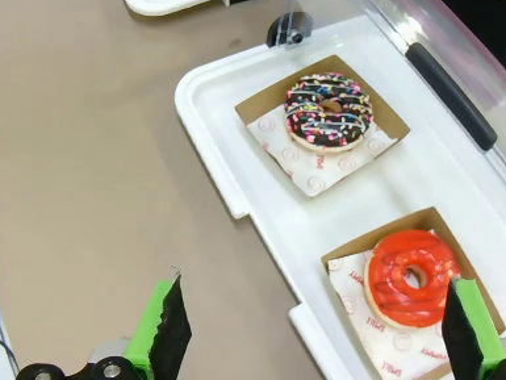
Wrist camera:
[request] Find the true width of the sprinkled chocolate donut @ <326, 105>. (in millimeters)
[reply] Roughly 89 millimetres
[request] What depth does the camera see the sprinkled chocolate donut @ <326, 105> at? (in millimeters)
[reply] Roughly 495 millimetres
